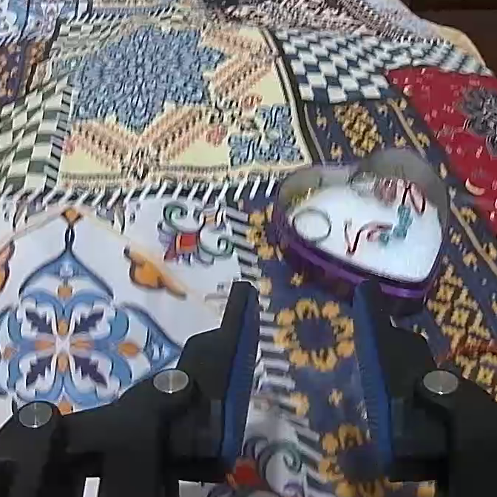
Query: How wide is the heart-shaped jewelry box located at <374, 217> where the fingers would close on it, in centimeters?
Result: Somewhere near 9.4cm.
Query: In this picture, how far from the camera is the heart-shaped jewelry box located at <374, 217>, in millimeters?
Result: Its depth is about 256mm.
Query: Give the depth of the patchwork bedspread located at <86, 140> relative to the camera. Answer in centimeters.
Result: 28.5cm.
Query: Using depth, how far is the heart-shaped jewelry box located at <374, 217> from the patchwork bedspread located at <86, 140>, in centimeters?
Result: Looks like 19.7cm.
